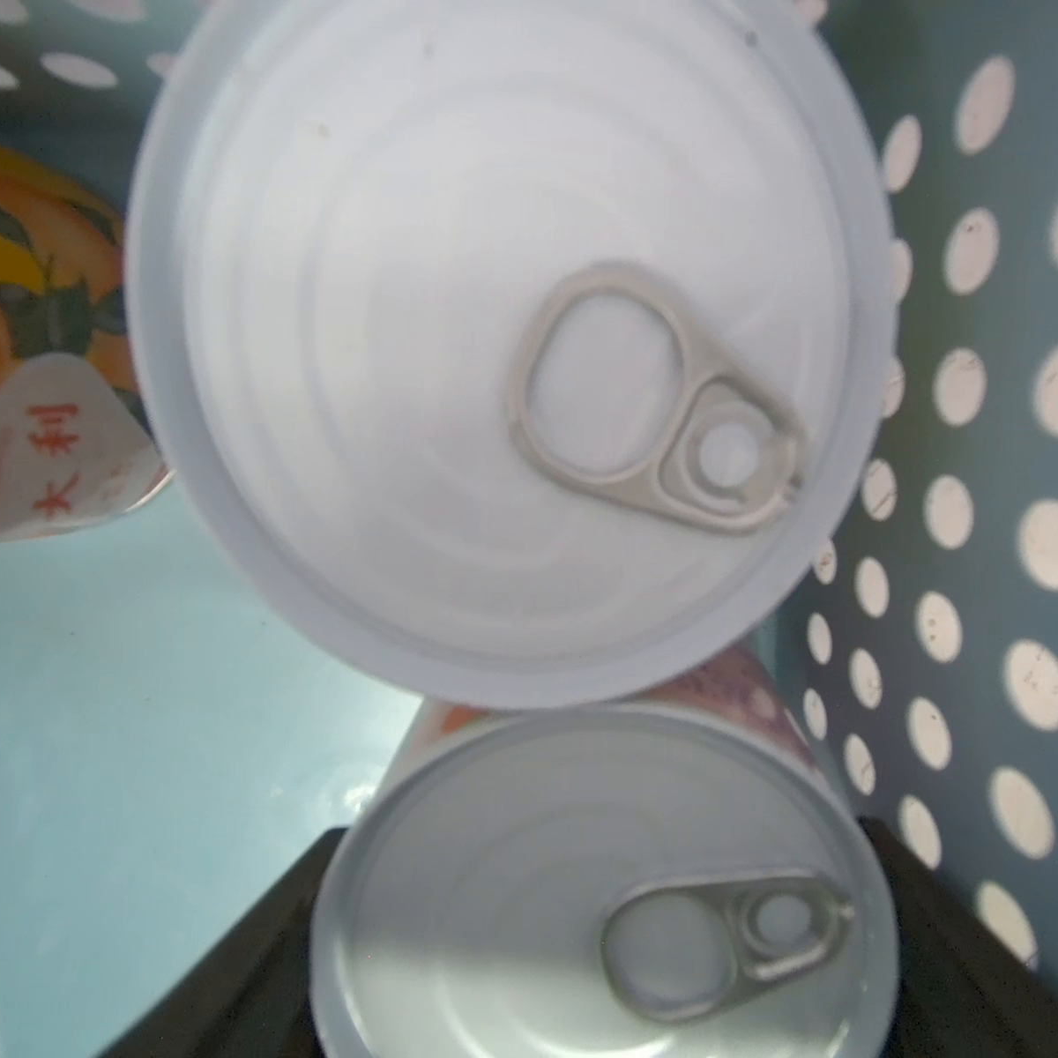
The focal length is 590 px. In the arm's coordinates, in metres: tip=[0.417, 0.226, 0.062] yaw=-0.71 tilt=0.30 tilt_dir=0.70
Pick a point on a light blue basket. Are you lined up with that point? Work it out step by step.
Light blue basket: at (75, 751)
Where the gripper would land: (601, 855)
Error right in the picture ≈ -0.115 m
Error up in the picture ≈ -0.005 m, ignoring height (the point only appears above the landing spot because of the viewpoint)
Picture right, in the arm's axes = (cos(yaw), sin(yaw)) = (cos(-0.71), sin(-0.71)) = (0.758, -0.652)
Picture up, in the arm's axes = (-sin(yaw), cos(yaw)) = (0.652, 0.758)
Move = error right × picture right + error up × picture up = -0.115 × (0.758, -0.652) + (-0.005) × (0.652, 0.758) = (-0.090, 0.071) m
Target = tip + move = (0.417, 0.226) + (-0.090, 0.071) = (0.327, 0.297) m
Length of the move = √((-0.090)² + 0.071²) = 0.115 m
Lined up (within 0.02 m)? 0.115 ≥ 0.02, so no
